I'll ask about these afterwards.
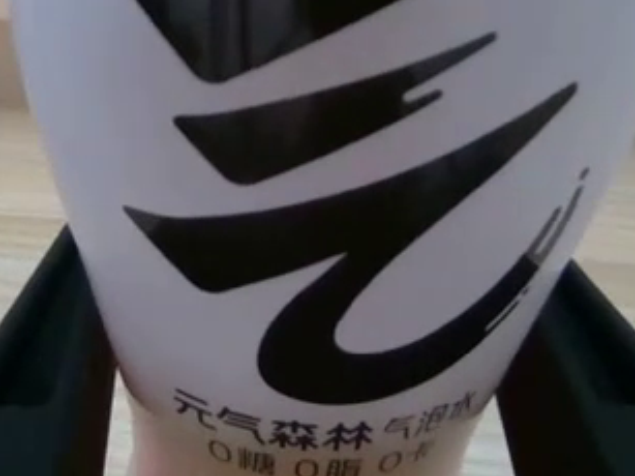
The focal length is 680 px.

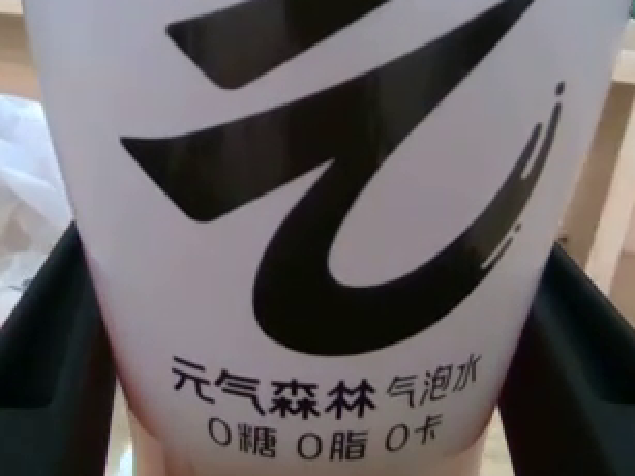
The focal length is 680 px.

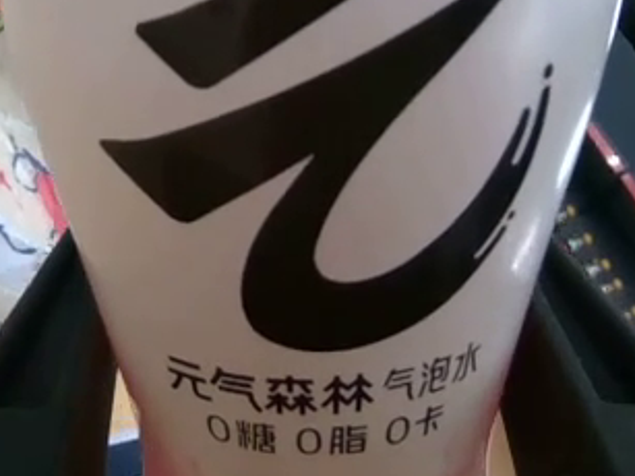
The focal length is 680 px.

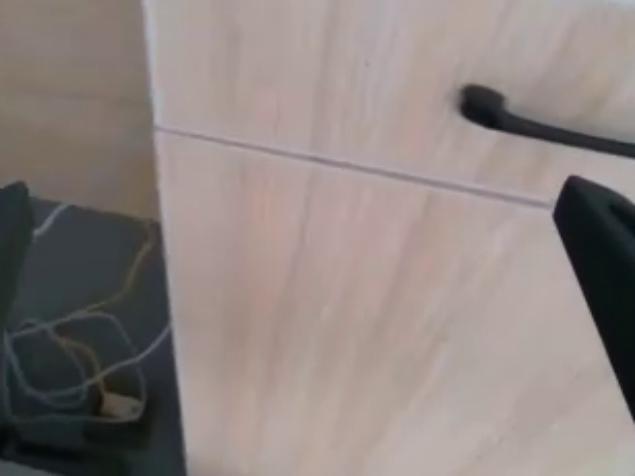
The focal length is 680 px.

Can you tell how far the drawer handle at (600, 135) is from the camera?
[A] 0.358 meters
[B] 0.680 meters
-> [A]
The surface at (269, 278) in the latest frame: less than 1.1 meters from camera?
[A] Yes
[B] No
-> [A]
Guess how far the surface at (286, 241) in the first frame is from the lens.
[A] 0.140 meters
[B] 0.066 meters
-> [B]
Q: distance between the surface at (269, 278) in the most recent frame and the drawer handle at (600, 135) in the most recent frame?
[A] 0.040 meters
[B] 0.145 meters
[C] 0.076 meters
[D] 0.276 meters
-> [D]
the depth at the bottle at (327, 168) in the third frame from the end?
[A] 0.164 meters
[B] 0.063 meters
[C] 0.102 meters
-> [B]
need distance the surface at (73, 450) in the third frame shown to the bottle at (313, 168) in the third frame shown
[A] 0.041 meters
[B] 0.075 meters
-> [A]
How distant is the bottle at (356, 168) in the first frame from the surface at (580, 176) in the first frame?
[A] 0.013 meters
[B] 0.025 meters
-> [B]
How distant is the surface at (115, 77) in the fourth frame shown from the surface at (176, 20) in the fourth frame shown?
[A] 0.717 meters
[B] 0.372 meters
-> [A]
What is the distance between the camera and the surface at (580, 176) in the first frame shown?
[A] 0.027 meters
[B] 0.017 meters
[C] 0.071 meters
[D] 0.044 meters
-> [C]
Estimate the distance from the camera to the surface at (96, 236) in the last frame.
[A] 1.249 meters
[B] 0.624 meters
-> [A]
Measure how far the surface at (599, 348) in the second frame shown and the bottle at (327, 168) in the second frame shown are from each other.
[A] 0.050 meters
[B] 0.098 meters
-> [A]
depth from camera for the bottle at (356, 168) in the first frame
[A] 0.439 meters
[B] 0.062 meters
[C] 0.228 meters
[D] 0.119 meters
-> [B]
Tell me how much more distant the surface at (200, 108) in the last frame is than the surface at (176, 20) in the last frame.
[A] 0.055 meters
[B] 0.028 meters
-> [A]
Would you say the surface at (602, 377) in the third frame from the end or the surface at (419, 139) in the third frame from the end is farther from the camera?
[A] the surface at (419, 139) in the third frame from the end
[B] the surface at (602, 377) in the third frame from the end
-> [B]
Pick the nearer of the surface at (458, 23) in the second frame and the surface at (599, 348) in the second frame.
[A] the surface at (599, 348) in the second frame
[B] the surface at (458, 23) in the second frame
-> [B]
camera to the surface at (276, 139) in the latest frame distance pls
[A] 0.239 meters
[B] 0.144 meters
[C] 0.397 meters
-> [C]
